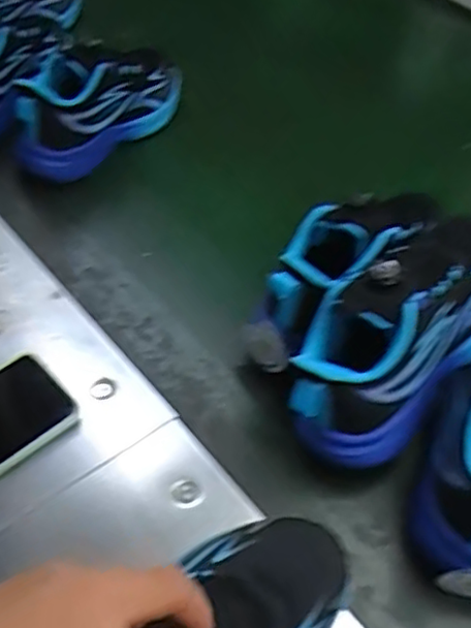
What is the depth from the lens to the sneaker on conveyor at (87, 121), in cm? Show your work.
Edges: (17, 160), (175, 65)
Actual span across the line of sight ≈ 20.5 cm
Span in pixels = √((175 - 17)² + (160 - 65)²) = 184 px
Focal length ≈ 680 px
Depth = focal length · actual span / span in pixels = 680 · 20.5 / 184 = 75.8 cm
